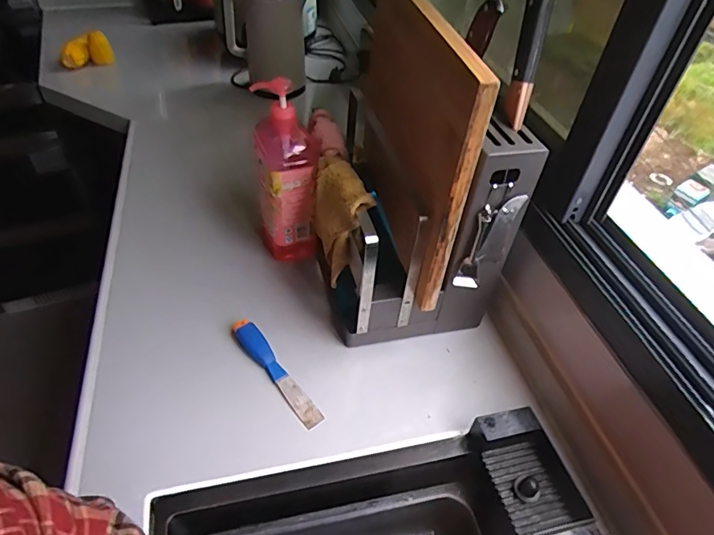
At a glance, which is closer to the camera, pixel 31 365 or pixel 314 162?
pixel 314 162

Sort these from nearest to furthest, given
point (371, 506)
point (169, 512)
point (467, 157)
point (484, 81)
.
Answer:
1. point (484, 81)
2. point (467, 157)
3. point (169, 512)
4. point (371, 506)

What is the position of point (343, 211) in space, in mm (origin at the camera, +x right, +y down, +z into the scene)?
(-17, -70, 599)

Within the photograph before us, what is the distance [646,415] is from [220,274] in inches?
41.92

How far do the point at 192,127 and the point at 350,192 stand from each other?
100.9 centimetres

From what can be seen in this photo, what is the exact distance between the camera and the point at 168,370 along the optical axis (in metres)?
1.33

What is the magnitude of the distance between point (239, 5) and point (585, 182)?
91.1 centimetres

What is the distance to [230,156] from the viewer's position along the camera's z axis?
58.65 inches

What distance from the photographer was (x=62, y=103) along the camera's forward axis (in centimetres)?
131.6

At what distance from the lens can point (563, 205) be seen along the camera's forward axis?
0.62m

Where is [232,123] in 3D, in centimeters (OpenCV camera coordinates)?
(-37.2, -43.1, 143.3)

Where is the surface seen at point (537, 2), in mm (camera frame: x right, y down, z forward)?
(181, -265, 488)

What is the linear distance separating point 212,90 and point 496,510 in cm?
122.0

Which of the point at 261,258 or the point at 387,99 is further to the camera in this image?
the point at 261,258

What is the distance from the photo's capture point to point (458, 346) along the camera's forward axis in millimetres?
712

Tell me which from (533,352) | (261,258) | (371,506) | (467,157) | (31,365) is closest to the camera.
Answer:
(467,157)

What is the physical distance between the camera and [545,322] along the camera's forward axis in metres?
0.69

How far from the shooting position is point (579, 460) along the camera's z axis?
61.0 centimetres

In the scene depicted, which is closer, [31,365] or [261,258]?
[261,258]

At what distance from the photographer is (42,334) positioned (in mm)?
1844

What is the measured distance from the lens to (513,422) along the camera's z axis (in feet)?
1.92

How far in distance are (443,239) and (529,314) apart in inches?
9.64

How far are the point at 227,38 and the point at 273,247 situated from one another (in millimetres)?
681
